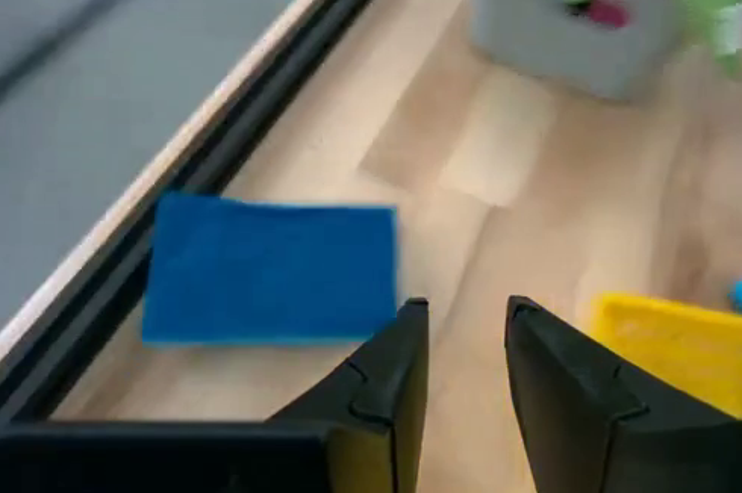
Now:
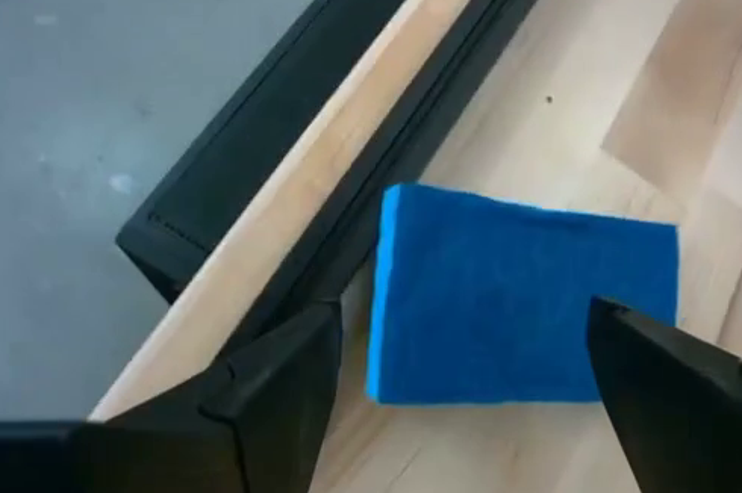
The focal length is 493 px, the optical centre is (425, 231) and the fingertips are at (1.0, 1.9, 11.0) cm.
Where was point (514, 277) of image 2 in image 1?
[259, 255]
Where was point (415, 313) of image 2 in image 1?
[181, 281]
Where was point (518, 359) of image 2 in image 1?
[261, 311]
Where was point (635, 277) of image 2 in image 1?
[358, 249]
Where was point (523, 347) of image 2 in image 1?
[266, 303]
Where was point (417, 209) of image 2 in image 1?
[182, 212]
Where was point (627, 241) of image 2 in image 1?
[349, 219]
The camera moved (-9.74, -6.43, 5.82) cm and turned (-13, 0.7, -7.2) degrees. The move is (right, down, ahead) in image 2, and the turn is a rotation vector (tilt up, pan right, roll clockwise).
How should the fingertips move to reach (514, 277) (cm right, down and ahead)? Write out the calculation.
In image 1: (259, 255)
Lens distortion: small
Without the rotation = (259, 255) rotated by (13, -0.7, 7.2) degrees = (254, 120)
Disparity in x = 254 − 514 = -260 px
Pixels from centre = 254 − 425 = -171 px
Depth = (focal length × move right − pixels from centre × move ahead) / disparity = (493 × (-9.74) − (-171) × 5.82) / (-260) = (-4801.82 − (-995.22)) / (-260) = -3806.6 / (-260) = 14.6 cm
Right of the camera = (x − centre x) × depth / focal length = (514 − 425) × 14.6 / 493 = 2.6 cm
Down from the camera = (y − centre y) × depth / focal length = (277 − 231) × 14.6 / 493 = 1.4 cm
From the fingertips = (right, down, depth) − fingertips = (2.6, 1.4, 14.6) − (1.0, 1.9, 11.0) = (1.6, -0.5, 3.6) cm
Between the fingers? no
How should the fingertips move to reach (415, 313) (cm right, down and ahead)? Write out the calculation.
In image 1: (181, 281)
Lens distortion: small
Without the rotation = (181, 281) rotated by (13, -0.7, 7.2) degrees = (174, 137)
Disparity in x = 174 − 415 = -241 px
Pixels from centre = 174 − 425 = -251 px
Depth = (focal length × move right − pixels from centre × move ahead) / disparity = (493 × (-9.74) − (-251) × 5.82) / (-241) = (-4801.82 − (-1460.82)) / (-241) = -3341 / (-241) = 13.9 cm
Right of the camera = (x − centre x) × depth / focal length = (415 − 425) × 13.9 / 493 = -0.3 cm
Down from the camera = (y − centre y) × depth / focal length = (313 − 231) × 13.9 / 493 = 2.3 cm
From the fingertips = (right, down, depth) − fingertips = (-0.3, 2.3, 13.9) − (1.0, 1.9, 11.0) = (-1.3, 0.4, 2.9) cm
Between the fingers? no
